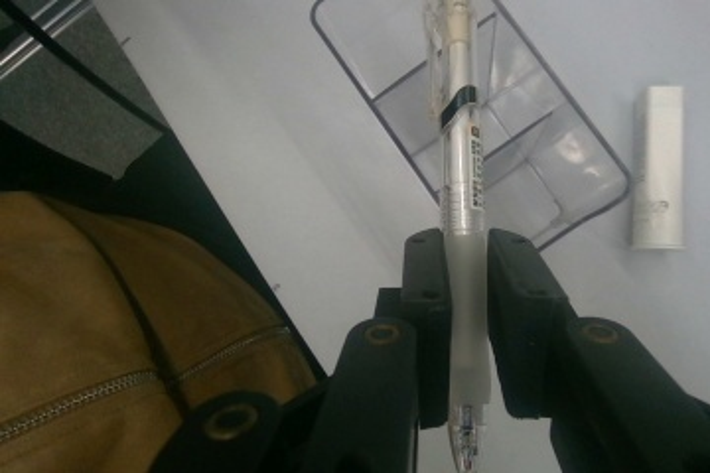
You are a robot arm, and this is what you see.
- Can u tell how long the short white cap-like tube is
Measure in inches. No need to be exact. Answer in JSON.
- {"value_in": 3}
